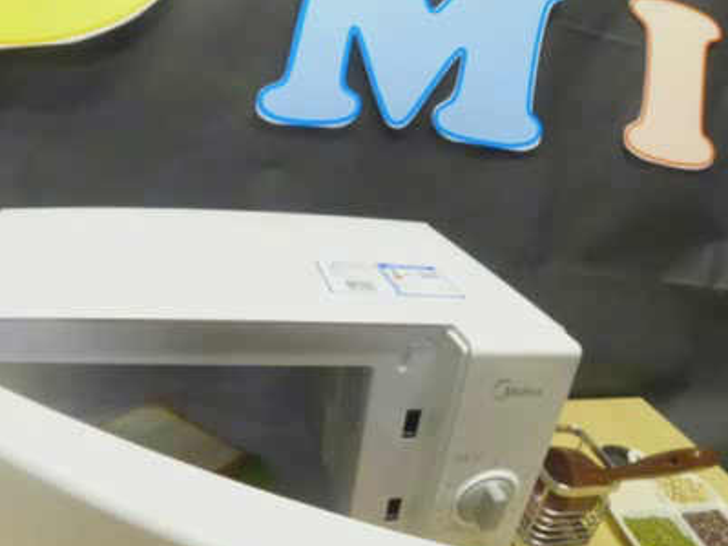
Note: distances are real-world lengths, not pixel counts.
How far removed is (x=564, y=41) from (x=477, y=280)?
476mm

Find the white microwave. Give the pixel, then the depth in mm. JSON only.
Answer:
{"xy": [261, 294], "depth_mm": 342}

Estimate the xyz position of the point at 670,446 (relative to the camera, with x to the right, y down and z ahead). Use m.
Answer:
(0.434, 0.267, 0.707)

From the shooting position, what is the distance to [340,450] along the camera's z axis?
0.416 metres

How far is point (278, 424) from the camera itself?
515mm

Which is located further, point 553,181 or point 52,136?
point 553,181

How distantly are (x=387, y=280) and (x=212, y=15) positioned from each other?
16.68 inches

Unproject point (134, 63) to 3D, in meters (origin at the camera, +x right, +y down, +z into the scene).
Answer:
(-0.250, -0.268, 0.567)

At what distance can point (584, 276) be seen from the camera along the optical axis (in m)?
0.780

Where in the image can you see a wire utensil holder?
[562,515]

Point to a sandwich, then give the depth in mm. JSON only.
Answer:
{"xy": [179, 437], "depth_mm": 473}

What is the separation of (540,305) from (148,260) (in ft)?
1.838

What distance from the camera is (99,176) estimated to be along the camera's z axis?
0.592m

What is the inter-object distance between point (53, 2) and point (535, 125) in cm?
60.3

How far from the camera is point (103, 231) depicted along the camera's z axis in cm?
44.6

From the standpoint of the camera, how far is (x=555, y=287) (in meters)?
0.777

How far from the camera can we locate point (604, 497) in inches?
17.97

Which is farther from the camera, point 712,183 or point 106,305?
point 712,183

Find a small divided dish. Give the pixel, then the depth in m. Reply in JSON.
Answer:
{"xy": [672, 523], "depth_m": 0.525}

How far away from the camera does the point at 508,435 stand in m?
0.345
